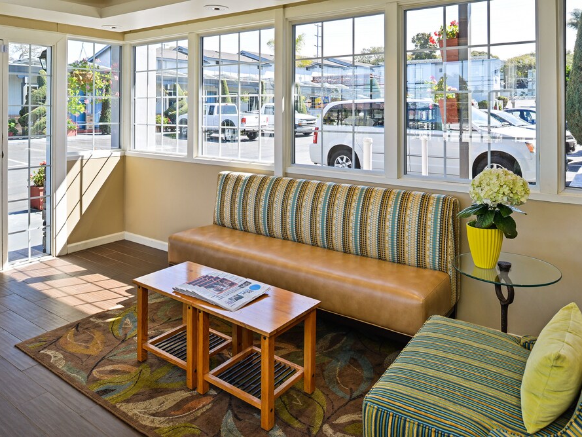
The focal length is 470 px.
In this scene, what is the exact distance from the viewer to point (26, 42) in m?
4.23

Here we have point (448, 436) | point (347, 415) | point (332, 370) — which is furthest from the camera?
point (332, 370)

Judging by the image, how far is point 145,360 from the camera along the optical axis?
8.85 ft

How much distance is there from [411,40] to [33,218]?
376 centimetres

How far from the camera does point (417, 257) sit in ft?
9.85

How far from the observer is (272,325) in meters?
2.13

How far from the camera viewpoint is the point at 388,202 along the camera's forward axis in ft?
10.4

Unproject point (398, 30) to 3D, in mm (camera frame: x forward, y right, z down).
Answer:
(3242, 750, -1311)

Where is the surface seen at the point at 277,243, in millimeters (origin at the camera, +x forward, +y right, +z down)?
(3537, -98, 188)

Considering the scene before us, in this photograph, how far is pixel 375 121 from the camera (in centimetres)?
348

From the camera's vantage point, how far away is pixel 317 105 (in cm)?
378

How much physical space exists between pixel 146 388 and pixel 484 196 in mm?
1987

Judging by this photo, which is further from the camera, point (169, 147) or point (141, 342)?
point (169, 147)

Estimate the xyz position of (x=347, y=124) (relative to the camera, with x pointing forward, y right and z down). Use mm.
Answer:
(3634, 440, -735)

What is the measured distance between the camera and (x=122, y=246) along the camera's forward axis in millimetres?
5087

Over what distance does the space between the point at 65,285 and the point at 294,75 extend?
102 inches

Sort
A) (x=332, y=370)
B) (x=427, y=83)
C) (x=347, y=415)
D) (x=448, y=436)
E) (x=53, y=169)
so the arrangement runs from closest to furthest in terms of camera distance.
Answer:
1. (x=448, y=436)
2. (x=347, y=415)
3. (x=332, y=370)
4. (x=427, y=83)
5. (x=53, y=169)

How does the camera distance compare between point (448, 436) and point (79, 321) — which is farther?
point (79, 321)

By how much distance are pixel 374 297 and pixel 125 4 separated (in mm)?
3217

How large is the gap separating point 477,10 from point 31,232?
14.0 feet

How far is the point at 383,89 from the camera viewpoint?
11.1 ft

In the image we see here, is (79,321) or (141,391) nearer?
(141,391)

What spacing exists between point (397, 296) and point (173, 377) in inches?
50.9
